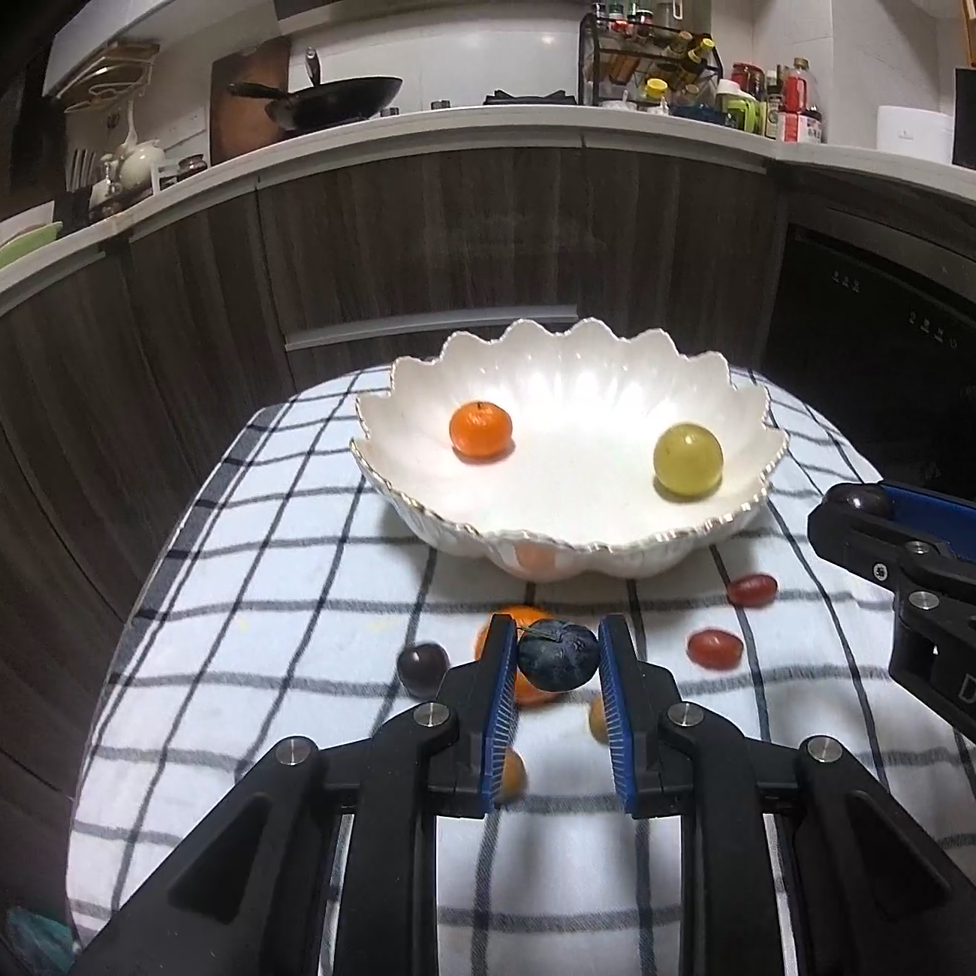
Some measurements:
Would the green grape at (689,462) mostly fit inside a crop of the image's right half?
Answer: Yes.
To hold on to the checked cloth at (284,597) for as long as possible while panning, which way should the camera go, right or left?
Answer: Left.
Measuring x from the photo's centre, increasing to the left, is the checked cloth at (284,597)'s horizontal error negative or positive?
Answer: Positive.
